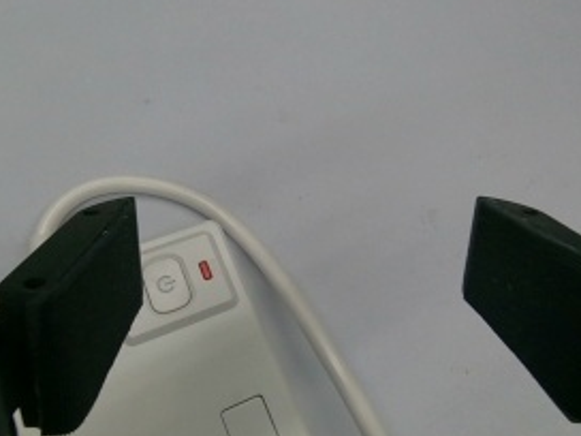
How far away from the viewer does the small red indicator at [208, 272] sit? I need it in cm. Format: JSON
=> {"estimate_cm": 15.4}
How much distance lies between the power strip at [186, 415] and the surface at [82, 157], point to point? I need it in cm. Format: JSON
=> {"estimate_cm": 11.8}
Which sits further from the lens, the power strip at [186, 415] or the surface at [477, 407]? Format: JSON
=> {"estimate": "surface at [477, 407]"}
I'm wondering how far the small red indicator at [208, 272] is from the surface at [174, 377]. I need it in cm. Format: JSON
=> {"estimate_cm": 3.5}
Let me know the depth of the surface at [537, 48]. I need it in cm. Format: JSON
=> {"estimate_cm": 26.7}
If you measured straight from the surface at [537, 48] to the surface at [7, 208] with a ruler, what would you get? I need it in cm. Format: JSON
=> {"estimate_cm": 28.3}
